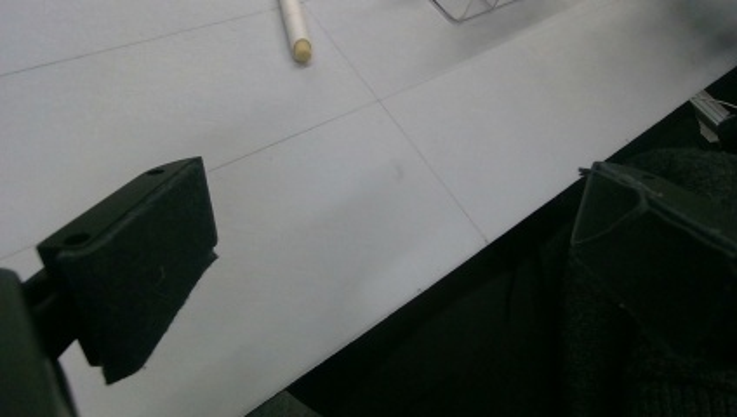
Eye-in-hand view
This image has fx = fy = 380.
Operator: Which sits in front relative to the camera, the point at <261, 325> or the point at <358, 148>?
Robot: the point at <261, 325>
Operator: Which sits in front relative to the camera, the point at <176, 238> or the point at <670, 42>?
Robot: the point at <176, 238>
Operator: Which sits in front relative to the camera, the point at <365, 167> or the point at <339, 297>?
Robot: the point at <339, 297>
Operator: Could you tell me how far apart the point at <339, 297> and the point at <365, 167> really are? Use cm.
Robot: 7.4cm
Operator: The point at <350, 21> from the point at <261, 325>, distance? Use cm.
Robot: 20.3cm
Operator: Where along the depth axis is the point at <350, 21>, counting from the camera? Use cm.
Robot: 25.5cm
